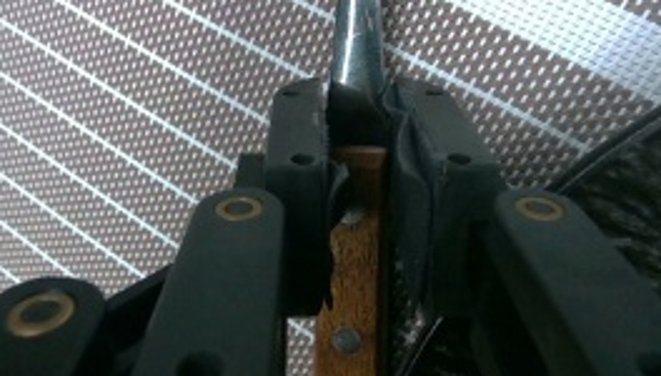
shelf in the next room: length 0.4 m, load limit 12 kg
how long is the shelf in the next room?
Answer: 0.4 m
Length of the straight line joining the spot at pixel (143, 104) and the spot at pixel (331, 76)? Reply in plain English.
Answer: Taking depth into account, the spot at pixel (143, 104) and the spot at pixel (331, 76) are 5 cm apart.
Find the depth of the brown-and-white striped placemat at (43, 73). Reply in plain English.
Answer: The camera sees the brown-and-white striped placemat at (43, 73) at a depth of 13 cm.
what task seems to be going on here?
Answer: the gripper seems to be picking up or putting down a utensil on a woven mat.
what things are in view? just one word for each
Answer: gripper, utensil, placemat
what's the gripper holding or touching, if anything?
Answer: a wooden-handled metal utensil
